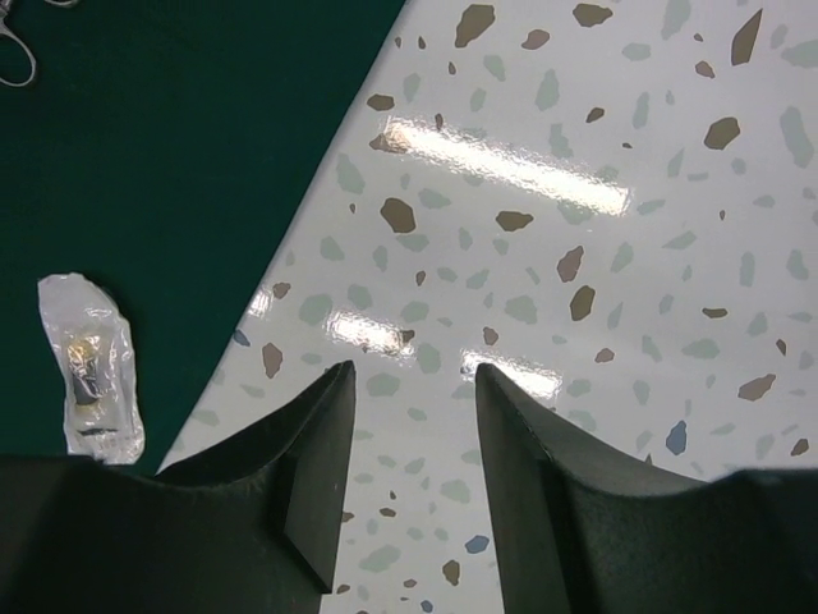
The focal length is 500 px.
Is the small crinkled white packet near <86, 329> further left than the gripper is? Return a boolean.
true
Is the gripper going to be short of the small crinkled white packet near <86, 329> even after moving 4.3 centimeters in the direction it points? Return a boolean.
true
